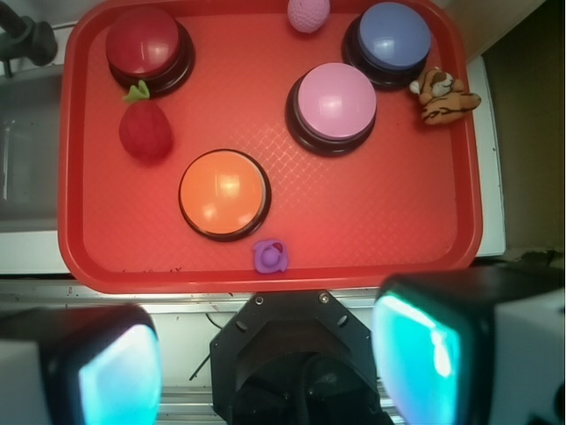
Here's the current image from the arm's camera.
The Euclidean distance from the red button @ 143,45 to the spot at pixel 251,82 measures 4.2 in.
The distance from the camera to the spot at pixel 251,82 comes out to 11.5 in.
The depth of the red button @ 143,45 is 10.2 in.
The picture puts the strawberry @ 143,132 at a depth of 9.8 in.
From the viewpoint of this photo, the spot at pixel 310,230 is 11.2 in away.
